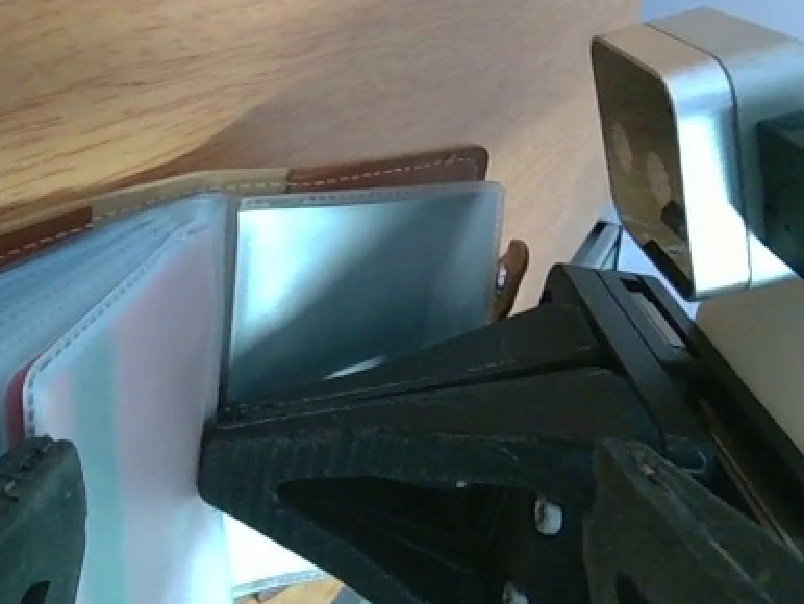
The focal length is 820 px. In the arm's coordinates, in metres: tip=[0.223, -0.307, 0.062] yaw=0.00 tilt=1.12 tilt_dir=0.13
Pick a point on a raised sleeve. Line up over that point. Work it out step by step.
Raised sleeve: pixel (138, 413)
Spot straight below the gripper: (101, 407)
Gap right in the picture ≈ 0.010 m
Gap up in the picture ≈ -0.009 m
Picture right, in the arm's axes = (cos(yaw), sin(yaw)) = (cos(0.00), sin(0.00)) = (1.000, 0.000)
Picture up, in the arm's axes = (-sin(yaw), cos(yaw)) = (0.000, 1.000)
Move = gap right · picture right + gap up · picture up = 0.010 · (1.000, 0.000) + (-0.009) · (0.000, 1.000) = (0.010, -0.009) m
Goal = tip + move = (0.223, -0.307) + (0.010, -0.009) = (0.233, -0.316) m
Length of the move = √(0.010² + (-0.009)²) = 0.013 m
Lined up before moving (within 0.02 m)? 0.013 < 0.02, so yes
